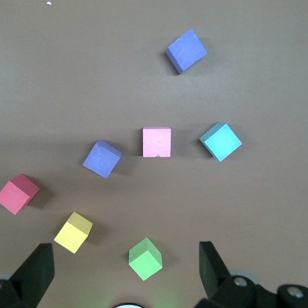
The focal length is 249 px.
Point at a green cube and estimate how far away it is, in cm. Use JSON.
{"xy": [146, 258], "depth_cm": 58.9}
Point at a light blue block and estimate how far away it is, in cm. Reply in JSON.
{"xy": [221, 141], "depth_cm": 53.1}
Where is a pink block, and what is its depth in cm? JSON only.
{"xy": [157, 142], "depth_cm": 53.5}
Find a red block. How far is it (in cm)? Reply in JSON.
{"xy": [16, 192], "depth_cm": 55.6}
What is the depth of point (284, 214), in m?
0.623
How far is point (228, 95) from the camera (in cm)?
56.9
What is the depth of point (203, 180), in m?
0.609
